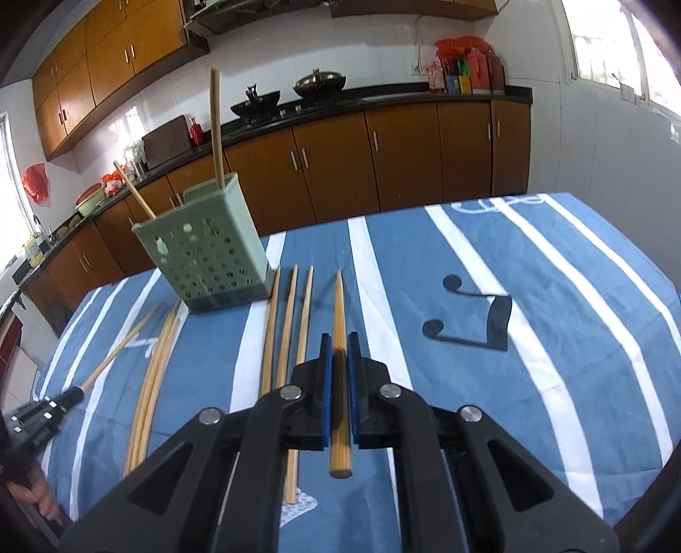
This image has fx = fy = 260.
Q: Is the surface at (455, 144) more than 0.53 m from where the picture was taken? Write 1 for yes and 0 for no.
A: 1
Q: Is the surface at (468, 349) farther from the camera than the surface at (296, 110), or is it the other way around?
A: the surface at (296, 110)
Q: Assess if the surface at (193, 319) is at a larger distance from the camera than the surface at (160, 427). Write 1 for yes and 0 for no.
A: 1
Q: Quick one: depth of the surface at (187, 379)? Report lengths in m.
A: ~0.233 m
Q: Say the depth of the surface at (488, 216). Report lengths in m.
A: ~0.368 m
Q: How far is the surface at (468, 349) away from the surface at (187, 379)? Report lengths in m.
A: ~0.285 m
